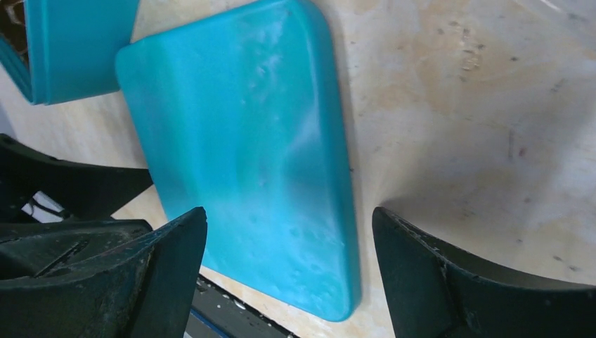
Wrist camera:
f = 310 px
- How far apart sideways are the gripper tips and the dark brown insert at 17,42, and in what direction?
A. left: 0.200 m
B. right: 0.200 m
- A
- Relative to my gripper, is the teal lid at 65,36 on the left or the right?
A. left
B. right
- A
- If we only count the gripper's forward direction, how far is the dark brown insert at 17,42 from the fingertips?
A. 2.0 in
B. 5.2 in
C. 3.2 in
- B
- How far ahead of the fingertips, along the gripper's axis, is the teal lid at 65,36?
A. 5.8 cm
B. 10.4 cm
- B
